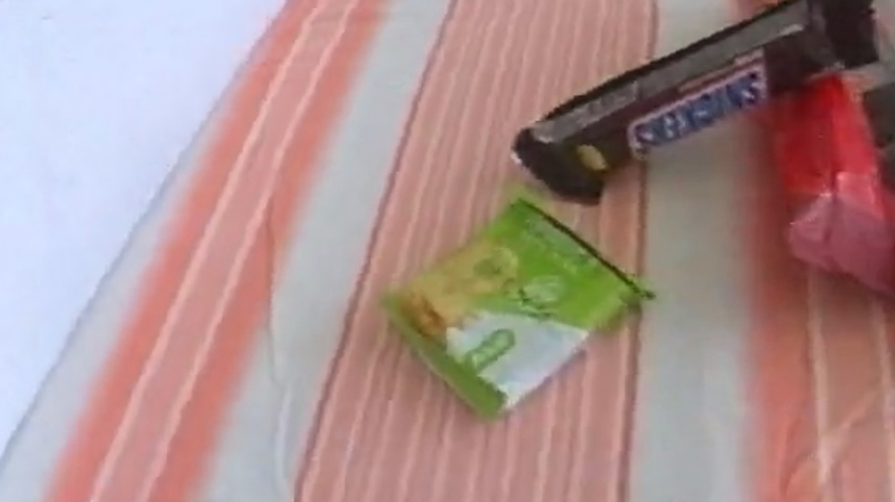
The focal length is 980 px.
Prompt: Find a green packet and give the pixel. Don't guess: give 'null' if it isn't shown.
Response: (514, 305)

